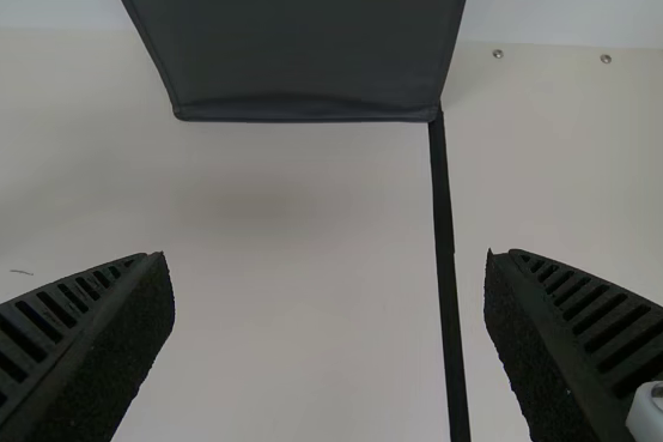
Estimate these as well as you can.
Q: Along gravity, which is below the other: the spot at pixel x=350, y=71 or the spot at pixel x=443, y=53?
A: the spot at pixel x=350, y=71
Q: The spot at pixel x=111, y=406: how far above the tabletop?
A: 335mm
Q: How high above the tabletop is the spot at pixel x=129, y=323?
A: 335mm
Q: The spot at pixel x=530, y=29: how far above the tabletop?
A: 21mm
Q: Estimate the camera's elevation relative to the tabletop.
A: 429mm
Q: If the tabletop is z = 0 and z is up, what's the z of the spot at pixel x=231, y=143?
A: 0mm
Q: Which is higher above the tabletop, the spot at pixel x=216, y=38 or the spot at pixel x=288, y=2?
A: the spot at pixel x=288, y=2
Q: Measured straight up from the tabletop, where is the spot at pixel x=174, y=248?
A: 0mm
